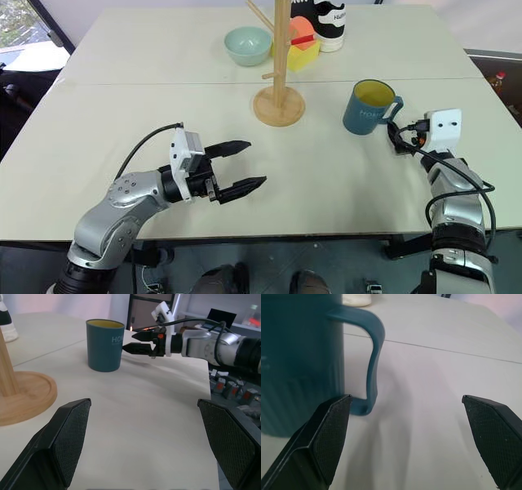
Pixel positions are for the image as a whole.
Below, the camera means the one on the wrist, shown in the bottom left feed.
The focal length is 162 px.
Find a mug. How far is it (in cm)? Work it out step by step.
Location: (104, 345)
Opposite edges: (87, 345), (122, 345)
Size in pixels = 122 - 87 = 35 px
True size: about 7.3 cm
Distance from the camera = focal length * true size / size in pixels = 162 * 7.3 / 35 = 33.8 cm
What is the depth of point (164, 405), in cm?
29.5
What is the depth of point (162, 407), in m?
0.289
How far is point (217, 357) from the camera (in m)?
0.325
